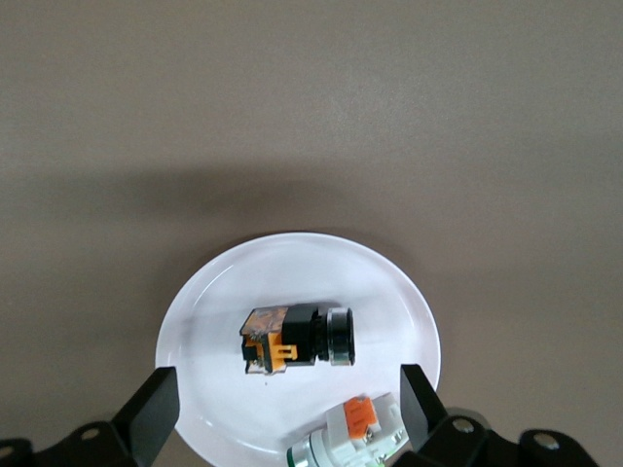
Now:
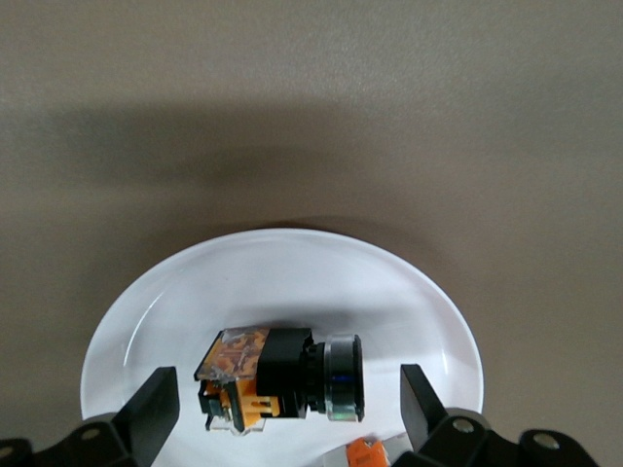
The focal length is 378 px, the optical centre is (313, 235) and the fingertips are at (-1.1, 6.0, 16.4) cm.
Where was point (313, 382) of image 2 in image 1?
[320, 337]
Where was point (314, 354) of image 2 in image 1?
[320, 320]
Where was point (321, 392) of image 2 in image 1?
[326, 344]
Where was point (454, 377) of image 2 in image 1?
[420, 345]
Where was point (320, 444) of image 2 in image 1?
[325, 400]
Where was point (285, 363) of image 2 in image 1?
[301, 323]
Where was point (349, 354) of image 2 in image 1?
[344, 319]
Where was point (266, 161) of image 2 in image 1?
[285, 191]
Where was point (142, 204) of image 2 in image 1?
[193, 224]
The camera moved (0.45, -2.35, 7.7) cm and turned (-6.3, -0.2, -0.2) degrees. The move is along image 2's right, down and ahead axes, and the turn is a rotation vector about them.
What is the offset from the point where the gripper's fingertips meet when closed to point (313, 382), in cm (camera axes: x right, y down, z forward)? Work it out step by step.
Same point in image 1: (320, 337)
Lens distortion: small
With the camera's turn undone = (320, 337) rotated by (6.3, 0.2, 0.2) degrees = (321, 294)
Parallax in y = 294 - 382 = -88 px
Pixels from centre = 294 - 235 = 59 px
Depth = (focal length × move down - pixels from centre × move ahead) / parallax = (378 × (-2.35) - 59 × 7.7) / (-88) = (-888.3 - 454.3) / (-88) = -1342.6 / (-88) = 15.3 cm
Right of the camera = (x - centre x) × depth / focal length = (313 - 313) × 15.3 / 378 = 0.0 cm
Down from the camera = (y - centre y) × depth / focal length = (382 - 235) × 15.3 / 378 = 6.0 cm
From the fingertips = (right, down, depth) - fingertips = (0.0, 6.0, 15.3) - (-1.1, 6.0, 16.4) = (1.1, 0.0, -1.1) cm
Is that point where the fingertips would close? yes
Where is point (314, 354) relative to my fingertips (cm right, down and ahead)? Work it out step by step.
Same point in image 1: (320, 320)
Lens distortion: small
With the camera's turn undone = (320, 320) rotated by (6.3, 0.2, 0.2) degrees = (321, 277)
Parallax in y = 277 - 354 = -77 px
Pixels from centre = 277 - 235 = 42 px
Depth = (focal length × move down - pixels from centre × move ahead) / parallax = (378 × (-2.35) - 42 × 7.7) / (-77) = (-888.3 - 323.4) / (-77) = -1211.7 / (-77) = 15.7 cm
Right of the camera = (x - centre x) × depth / focal length = (314 - 313) × 15.7 / 378 = 0.0 cm
Down from the camera = (y - centre y) × depth / focal length = (354 - 235) × 15.7 / 378 = 4.9 cm
From the fingertips = (right, down, depth) - fingertips = (0.0, 4.9, 15.7) - (-1.1, 6.0, 16.4) = (1.1, -1.1, -0.7) cm
Is that point where the fingertips would close? maybe
